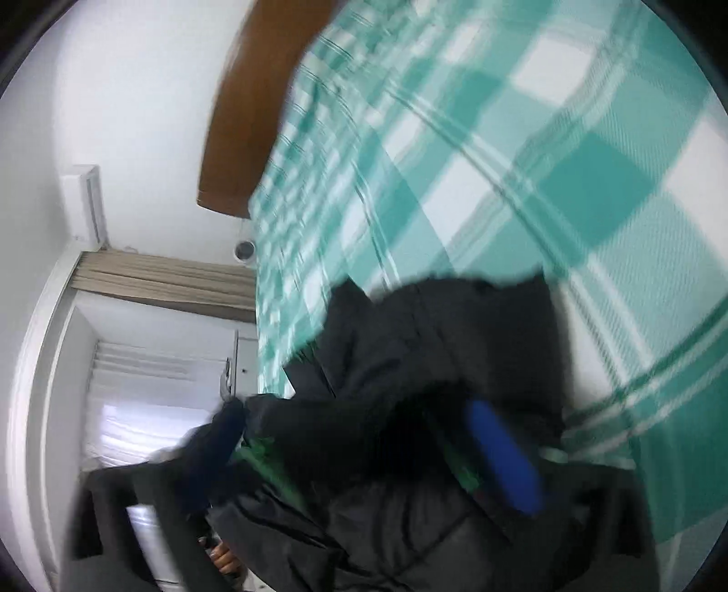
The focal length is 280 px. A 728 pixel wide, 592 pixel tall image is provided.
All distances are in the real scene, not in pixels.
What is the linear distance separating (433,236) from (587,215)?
157mm

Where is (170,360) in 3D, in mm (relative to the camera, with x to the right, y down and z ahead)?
(-1962, 490, 2441)

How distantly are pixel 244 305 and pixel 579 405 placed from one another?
8.173 feet

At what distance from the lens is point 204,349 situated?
249.7 cm

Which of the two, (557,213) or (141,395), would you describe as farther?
(141,395)

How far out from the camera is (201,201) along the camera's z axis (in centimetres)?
171.2

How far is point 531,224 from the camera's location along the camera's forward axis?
0.166 metres

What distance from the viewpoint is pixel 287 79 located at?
107.9 cm

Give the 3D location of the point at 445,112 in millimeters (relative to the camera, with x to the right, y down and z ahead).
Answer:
(104, -237, 255)

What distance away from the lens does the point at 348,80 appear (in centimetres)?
70.7

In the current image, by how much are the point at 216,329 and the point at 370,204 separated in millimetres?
2304

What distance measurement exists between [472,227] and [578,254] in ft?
0.333

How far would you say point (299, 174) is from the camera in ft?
3.474

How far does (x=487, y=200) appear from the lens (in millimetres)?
204

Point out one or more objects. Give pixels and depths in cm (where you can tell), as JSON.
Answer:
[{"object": "curtain", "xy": [173, 283], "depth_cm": 207.5}, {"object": "bedcover", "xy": [592, 182]}]

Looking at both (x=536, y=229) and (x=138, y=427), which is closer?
(x=536, y=229)

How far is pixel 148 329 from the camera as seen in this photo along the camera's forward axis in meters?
2.138

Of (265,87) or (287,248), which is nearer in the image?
(287,248)
